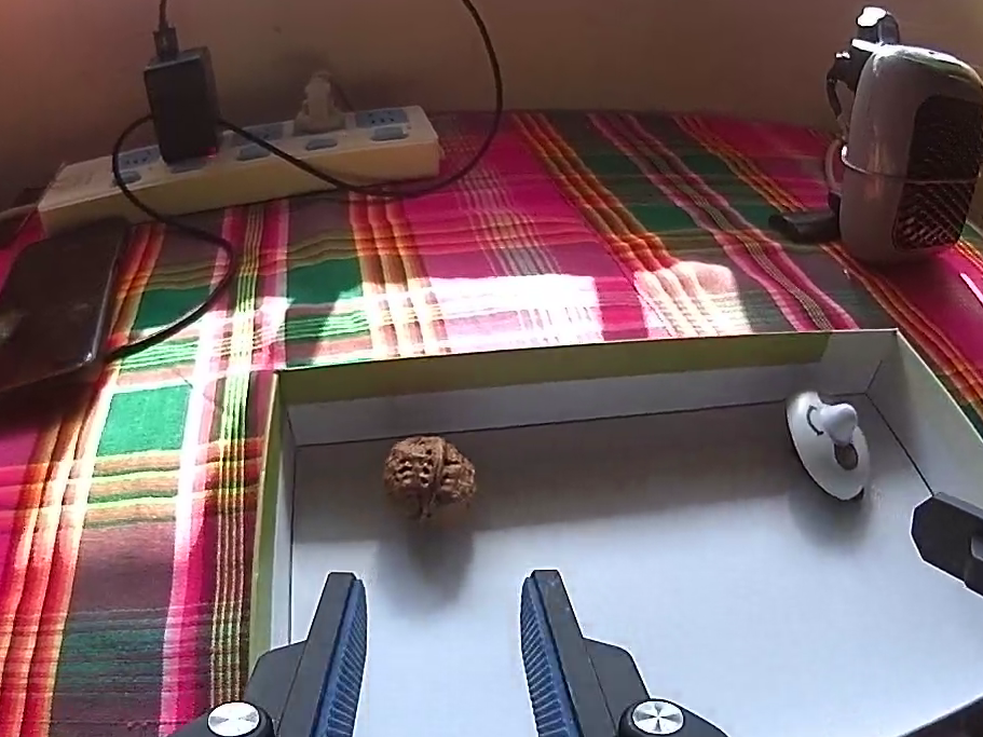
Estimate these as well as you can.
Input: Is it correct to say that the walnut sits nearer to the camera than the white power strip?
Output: yes
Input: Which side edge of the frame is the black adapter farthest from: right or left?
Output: right
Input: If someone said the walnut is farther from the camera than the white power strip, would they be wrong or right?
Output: wrong
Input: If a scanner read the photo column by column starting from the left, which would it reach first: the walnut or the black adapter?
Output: the black adapter
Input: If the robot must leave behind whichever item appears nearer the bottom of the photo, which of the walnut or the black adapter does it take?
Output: the black adapter
